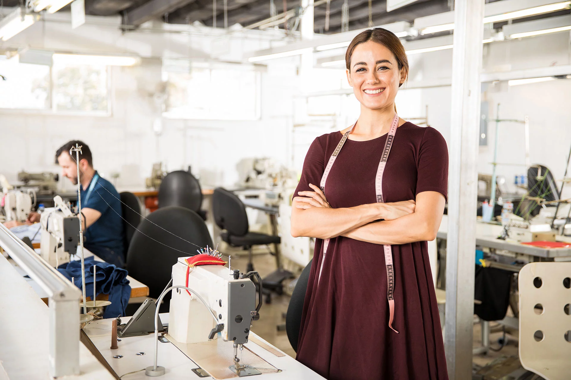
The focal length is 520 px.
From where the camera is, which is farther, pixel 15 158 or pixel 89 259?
pixel 15 158

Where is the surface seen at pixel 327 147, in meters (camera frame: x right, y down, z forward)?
(0.13, -0.13, 1.53)

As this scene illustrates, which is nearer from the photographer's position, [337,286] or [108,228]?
[337,286]

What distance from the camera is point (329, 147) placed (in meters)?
1.52

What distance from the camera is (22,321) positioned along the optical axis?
1345 mm

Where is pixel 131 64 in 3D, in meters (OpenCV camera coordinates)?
(-1.73, -1.41, 5.79)

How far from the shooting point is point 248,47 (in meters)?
7.23

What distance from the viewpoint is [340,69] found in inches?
255

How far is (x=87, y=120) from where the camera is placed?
6191mm

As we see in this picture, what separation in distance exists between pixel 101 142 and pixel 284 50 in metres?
3.04

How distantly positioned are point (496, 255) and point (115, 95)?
4.87m

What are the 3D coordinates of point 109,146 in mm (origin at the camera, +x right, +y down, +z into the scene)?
(-2156, -533, 6316)

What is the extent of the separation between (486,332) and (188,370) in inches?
97.6

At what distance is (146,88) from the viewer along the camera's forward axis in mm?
6539

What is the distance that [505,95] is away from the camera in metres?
6.00

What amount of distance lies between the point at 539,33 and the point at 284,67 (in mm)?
4313

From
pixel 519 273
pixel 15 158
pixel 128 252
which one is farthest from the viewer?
pixel 15 158

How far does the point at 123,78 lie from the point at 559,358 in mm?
5700

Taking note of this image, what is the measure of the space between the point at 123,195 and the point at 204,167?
3662mm

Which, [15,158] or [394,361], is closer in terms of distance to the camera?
[394,361]

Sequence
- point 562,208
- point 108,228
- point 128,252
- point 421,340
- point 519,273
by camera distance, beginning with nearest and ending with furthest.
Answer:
point 421,340 < point 519,273 < point 128,252 < point 108,228 < point 562,208

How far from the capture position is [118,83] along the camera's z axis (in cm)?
636

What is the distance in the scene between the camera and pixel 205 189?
6133 millimetres
